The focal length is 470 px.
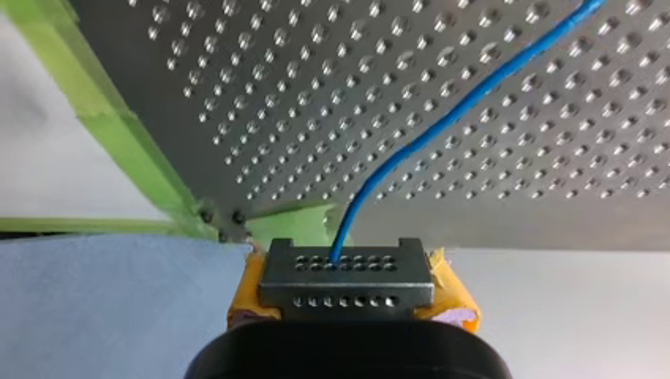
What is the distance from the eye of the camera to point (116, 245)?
0.478 metres

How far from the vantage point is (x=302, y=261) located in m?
0.117

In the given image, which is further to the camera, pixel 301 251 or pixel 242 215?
pixel 242 215

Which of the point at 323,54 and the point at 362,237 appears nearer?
the point at 323,54

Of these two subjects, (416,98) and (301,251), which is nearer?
(301,251)

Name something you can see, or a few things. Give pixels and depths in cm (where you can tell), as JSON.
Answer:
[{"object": "green tape", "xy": [101, 119], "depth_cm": 32.2}, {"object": "blue cable", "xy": [459, 111]}]

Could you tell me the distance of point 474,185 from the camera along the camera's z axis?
0.313m

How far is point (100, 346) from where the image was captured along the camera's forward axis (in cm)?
58.0

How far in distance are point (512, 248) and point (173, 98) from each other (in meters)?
0.265

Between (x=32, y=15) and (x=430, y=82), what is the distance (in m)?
0.221

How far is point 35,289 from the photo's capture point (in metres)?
0.529

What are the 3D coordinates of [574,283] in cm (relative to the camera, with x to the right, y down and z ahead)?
(19.7, 6.7, 39.6)

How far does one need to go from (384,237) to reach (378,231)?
11 millimetres

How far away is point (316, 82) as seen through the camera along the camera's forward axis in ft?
0.884

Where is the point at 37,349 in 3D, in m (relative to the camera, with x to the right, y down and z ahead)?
(-0.374, 0.183, 0.594)

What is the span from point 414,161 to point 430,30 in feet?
0.308

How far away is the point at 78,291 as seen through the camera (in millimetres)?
525

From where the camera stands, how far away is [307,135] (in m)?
0.304
